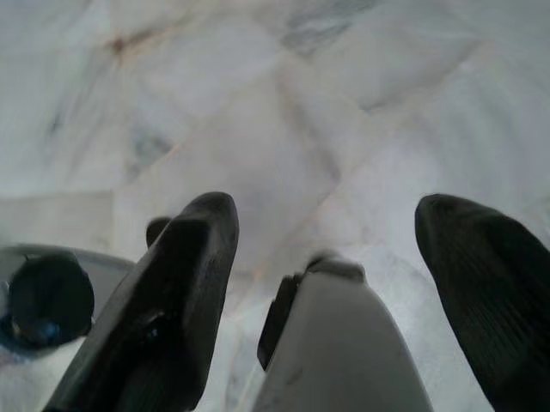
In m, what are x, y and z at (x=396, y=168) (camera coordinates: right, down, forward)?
(0.216, -0.058, 0.625)

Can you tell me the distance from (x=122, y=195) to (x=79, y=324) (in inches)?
16.07

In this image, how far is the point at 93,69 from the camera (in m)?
0.753

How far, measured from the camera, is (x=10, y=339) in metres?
0.286

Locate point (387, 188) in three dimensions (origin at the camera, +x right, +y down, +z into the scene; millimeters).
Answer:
(199, -23, 624)

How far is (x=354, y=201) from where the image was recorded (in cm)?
63.0

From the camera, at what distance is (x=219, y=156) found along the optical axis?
672 mm

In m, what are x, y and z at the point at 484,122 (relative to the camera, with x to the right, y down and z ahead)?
(0.368, -0.139, 0.614)

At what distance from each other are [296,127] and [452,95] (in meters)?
0.284

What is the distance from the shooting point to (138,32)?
73.5 centimetres

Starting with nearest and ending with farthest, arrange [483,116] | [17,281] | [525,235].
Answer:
[525,235]
[17,281]
[483,116]

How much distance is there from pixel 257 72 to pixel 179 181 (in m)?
0.261

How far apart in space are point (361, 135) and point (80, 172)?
1.866 ft

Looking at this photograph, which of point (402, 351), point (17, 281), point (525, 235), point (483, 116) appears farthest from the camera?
point (483, 116)

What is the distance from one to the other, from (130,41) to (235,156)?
35.2cm

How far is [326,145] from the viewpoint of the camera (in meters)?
0.646

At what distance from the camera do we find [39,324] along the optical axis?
0.298 metres

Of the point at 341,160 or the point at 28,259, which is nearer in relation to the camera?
the point at 28,259

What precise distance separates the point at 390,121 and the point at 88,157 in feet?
1.983

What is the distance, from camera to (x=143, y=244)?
0.677 m

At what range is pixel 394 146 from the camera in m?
0.630

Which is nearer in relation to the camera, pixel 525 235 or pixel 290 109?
pixel 525 235
